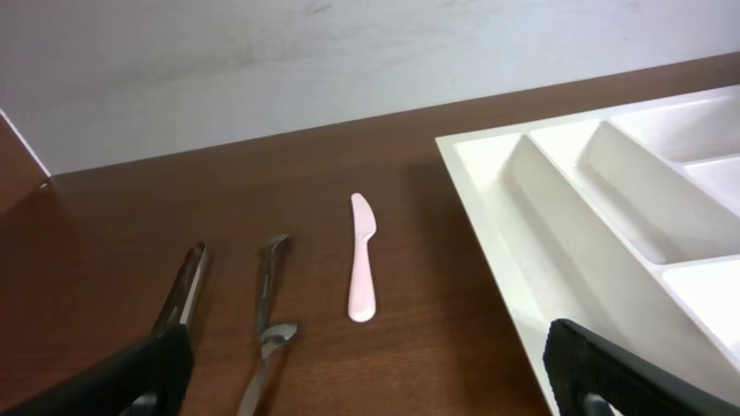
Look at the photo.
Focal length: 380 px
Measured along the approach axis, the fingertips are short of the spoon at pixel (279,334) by 14.8 cm.
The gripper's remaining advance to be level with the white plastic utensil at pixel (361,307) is 16.5 cm.
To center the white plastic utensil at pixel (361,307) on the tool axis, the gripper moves 0.8 cm to the left and 13.1 cm down.
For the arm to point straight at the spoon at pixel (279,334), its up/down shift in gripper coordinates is 14.4 cm down.
